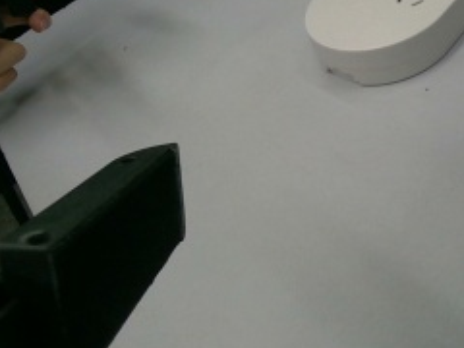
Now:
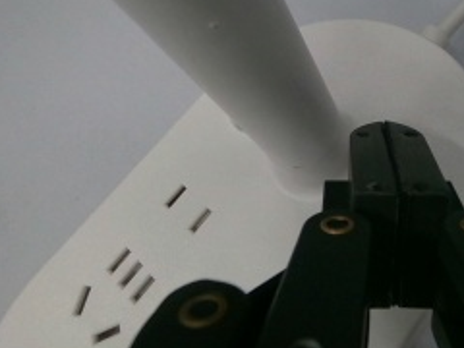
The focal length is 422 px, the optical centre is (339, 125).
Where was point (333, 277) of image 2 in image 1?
on the gripper
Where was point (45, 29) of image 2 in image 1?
out of view
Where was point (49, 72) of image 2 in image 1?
out of view
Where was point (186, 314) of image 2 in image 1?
on the gripper
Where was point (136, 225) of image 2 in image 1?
out of view
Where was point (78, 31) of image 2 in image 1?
out of view
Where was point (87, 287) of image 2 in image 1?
out of view
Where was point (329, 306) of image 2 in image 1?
on the gripper
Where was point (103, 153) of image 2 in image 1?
out of view
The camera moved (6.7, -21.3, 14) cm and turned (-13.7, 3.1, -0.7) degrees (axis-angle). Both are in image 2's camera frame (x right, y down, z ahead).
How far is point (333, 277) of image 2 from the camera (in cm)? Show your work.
Same point in image 1: it moves with the camera, so can't triangulate
Estimated depth ≈ 5.6 cm
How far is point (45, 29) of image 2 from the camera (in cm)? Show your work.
Same point in image 1: out of view, so can't triangulate
Estimated depth ≈ 23.6 cm
